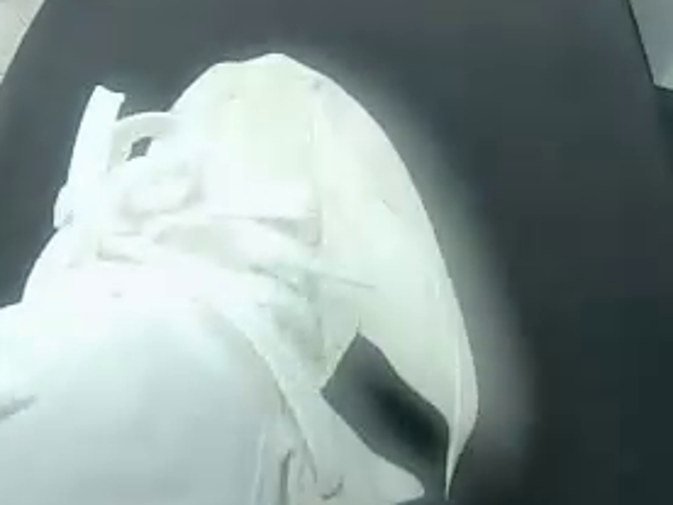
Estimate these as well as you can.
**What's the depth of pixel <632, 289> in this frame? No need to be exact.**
18cm.

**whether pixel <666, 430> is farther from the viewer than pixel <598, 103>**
Nope.

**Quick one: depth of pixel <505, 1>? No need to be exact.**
23cm.

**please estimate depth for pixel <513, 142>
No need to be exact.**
20cm.

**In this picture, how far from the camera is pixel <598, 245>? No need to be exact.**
18cm.

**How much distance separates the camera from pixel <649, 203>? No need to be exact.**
19cm.

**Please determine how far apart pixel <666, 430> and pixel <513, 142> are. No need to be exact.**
13cm.

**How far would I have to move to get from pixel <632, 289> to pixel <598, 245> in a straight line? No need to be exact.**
2cm.

